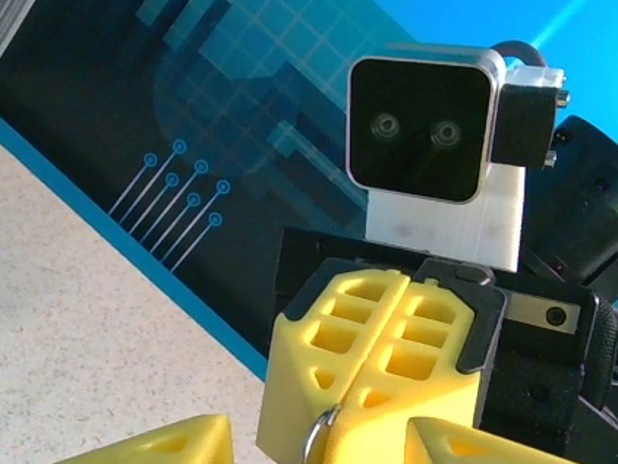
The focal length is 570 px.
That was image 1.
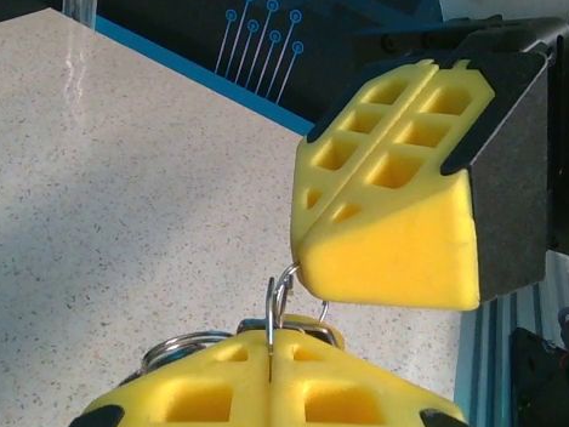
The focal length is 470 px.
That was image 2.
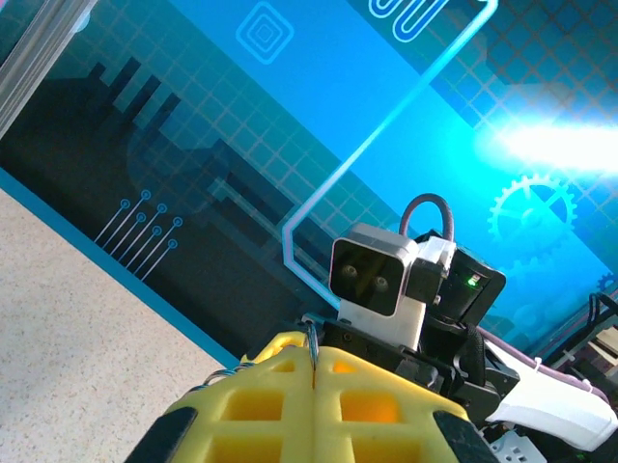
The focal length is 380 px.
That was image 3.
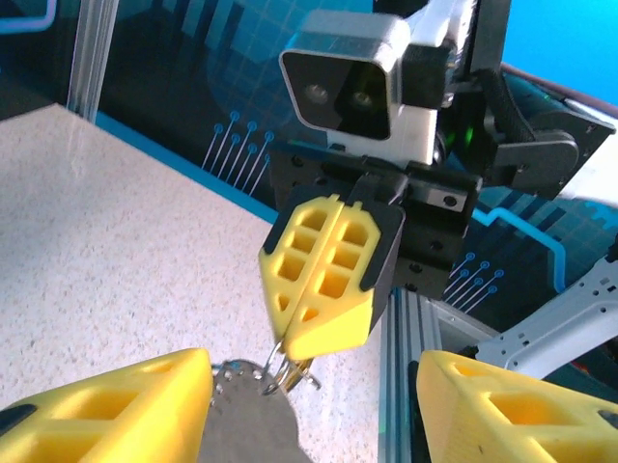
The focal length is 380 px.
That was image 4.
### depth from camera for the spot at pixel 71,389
7.0 cm

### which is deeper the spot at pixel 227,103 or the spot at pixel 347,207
The spot at pixel 227,103

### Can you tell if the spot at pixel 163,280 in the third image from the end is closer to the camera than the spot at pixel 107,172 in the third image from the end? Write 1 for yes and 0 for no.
1

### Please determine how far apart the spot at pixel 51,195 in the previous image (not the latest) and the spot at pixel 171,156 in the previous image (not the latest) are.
23.9 cm

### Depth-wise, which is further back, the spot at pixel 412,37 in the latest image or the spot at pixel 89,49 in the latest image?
The spot at pixel 89,49 in the latest image

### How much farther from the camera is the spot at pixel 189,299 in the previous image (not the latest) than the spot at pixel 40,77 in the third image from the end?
14.4 cm

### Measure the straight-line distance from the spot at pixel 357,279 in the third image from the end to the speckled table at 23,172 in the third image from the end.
44.6 cm

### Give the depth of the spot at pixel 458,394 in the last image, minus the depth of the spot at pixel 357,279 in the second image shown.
-3.5 cm

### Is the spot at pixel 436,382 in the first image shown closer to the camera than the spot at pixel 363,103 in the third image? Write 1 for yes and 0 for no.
1

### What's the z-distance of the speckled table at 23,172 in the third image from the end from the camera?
45.2 cm

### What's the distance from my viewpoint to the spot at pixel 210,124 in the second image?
61.4 cm

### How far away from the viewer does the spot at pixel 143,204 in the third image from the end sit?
47.6 cm

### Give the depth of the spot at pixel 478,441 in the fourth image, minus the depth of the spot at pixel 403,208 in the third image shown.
-60.6 cm

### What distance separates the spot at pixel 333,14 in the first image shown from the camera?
63.5 cm

